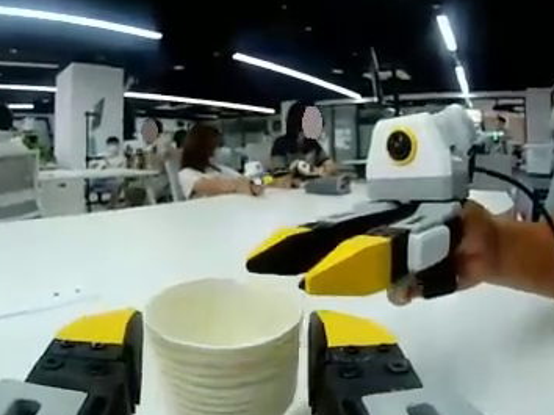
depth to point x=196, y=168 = 1.80 m
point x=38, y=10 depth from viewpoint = 2.44 m
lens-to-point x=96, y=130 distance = 3.80 m
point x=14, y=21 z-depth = 2.68 m
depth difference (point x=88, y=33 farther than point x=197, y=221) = 2.62 m
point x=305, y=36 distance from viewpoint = 4.21 m
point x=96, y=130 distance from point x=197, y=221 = 3.73 m
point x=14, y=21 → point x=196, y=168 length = 3.57 m
